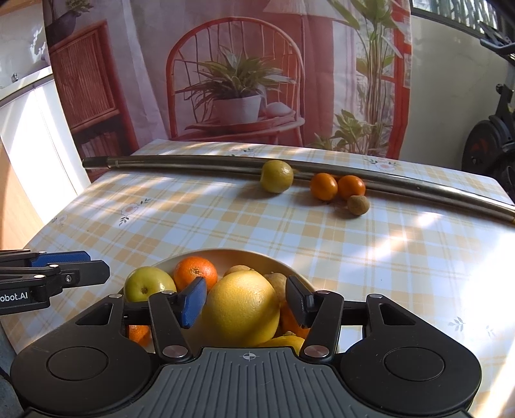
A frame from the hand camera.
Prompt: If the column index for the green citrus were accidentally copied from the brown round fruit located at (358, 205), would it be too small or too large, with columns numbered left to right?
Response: too large

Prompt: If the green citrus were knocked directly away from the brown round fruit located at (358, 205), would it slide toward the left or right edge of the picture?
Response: left

